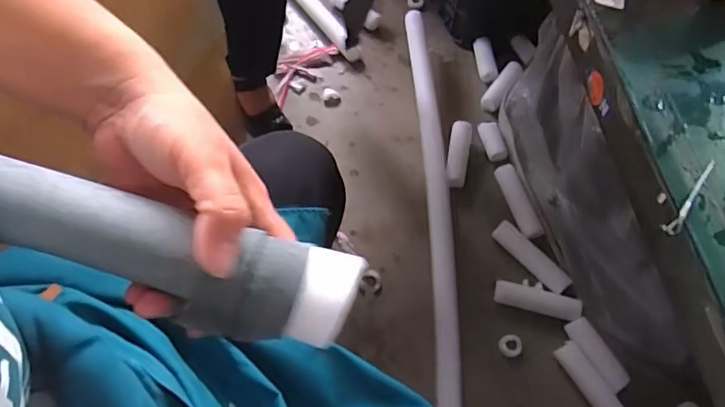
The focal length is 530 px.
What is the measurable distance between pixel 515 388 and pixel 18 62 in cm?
95.4

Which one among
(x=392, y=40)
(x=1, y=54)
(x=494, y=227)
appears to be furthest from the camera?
(x=392, y=40)

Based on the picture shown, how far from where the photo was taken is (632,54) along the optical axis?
43.1cm

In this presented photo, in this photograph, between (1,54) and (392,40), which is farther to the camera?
(392,40)

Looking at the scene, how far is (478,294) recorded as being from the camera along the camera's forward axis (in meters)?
1.069

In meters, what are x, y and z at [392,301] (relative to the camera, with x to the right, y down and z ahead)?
(0.061, 0.197, 1.060)

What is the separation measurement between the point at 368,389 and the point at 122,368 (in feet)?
0.790

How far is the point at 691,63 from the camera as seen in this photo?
430mm

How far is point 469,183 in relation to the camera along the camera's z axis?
1.156 metres

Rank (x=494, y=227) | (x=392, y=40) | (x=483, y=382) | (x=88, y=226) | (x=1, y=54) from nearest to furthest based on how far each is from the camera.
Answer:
1. (x=88, y=226)
2. (x=1, y=54)
3. (x=483, y=382)
4. (x=494, y=227)
5. (x=392, y=40)

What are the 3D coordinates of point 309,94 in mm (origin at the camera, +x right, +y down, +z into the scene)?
(-129, -267, 1292)

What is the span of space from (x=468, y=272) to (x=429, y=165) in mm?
260

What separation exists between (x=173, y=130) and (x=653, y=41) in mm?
393

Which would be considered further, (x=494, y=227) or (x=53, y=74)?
(x=494, y=227)

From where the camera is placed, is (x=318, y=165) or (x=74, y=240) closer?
(x=74, y=240)

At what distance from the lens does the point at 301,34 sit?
4.537 feet

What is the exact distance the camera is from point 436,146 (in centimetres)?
121.5

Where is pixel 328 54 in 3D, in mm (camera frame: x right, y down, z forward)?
(-85, -374, 1332)

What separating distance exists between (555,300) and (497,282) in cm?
11.3

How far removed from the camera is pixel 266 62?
1083mm

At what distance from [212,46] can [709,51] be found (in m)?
0.574

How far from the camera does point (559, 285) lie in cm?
105.0

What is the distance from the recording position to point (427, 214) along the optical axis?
112.7 centimetres
